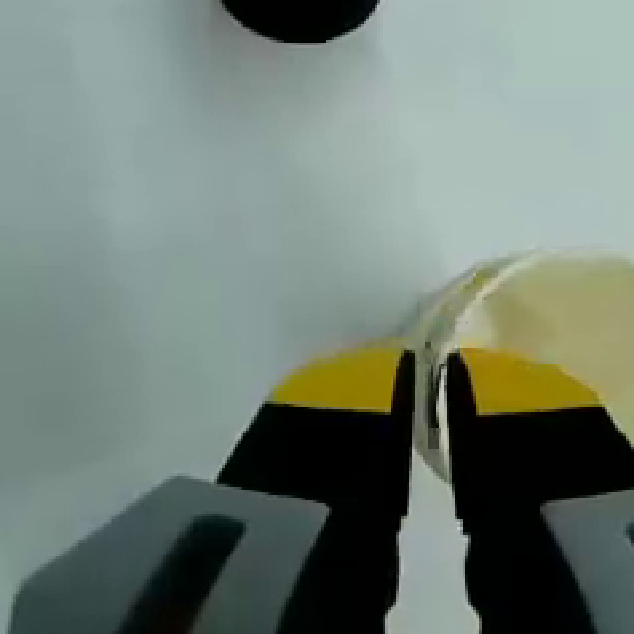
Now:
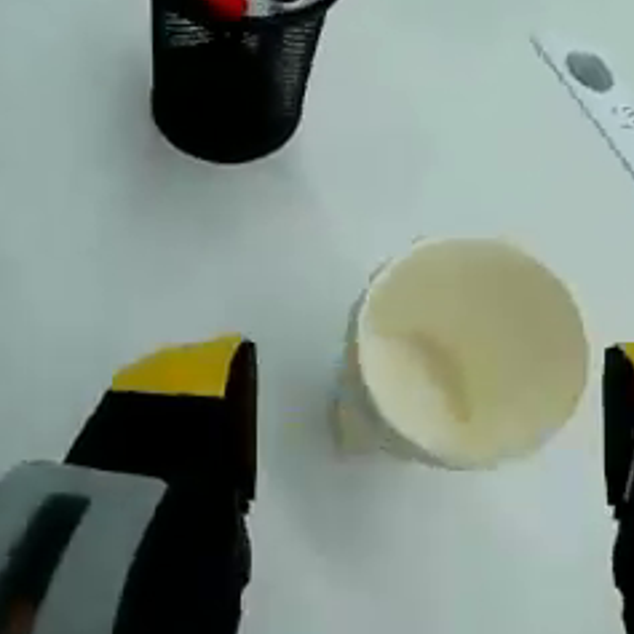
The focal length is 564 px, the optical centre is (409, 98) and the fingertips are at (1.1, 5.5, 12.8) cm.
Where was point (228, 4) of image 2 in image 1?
out of view
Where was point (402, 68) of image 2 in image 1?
out of view
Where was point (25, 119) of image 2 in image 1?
out of view
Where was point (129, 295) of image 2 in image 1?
[186, 195]
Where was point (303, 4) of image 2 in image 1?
out of view
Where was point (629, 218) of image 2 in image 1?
out of view
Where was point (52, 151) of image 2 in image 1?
[100, 28]
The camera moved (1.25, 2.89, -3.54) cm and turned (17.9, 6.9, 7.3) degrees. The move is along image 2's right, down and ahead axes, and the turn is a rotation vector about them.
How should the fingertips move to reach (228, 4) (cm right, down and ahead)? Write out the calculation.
Same point in image 1: out of view, so can't triangulate
Depth by eye ≈ 19.0 cm
Right of the camera ≈ -6.4 cm
Down from the camera ≈ -3.3 cm
From the fingertips = (right, down, depth) - fingertips = (-6.4, -3.3, 19.0) - (1.1, 5.5, 12.8) = (-7.5, -8.8, 6.2) cm
Would the fingertips close on that exact spot? no
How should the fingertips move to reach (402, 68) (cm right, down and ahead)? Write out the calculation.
Same point in image 1: out of view, so can't triangulate
Depth by eye ≈ 34.1 cm
Right of the camera = (x - centre x) · depth / focal length = (402 - 409) · 34.1 / 564 = -0.4 cm
Down from the camera = (y - centre y) · depth / focal length = (68 - 98) · 34.1 / 564 = -1.8 cm
From the fingertips = (right, down, depth) - fingertips = (-0.4, -1.8, 34.1) - (1.1, 5.5, 12.8) = (-1.5, -7.3, 21.3) cm
Would the fingertips close on that exact spot? no
